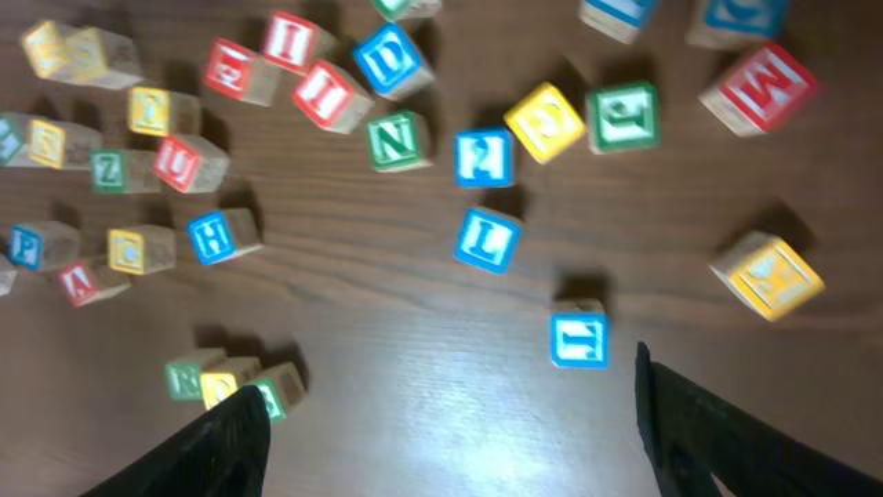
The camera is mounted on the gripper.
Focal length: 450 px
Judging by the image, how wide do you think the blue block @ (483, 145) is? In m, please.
0.031 metres
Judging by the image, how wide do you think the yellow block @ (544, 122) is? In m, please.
0.030 metres
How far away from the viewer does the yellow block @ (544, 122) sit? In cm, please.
23.6 centimetres
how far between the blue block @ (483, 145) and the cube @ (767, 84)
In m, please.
0.137 metres
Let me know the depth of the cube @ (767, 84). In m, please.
0.208 metres
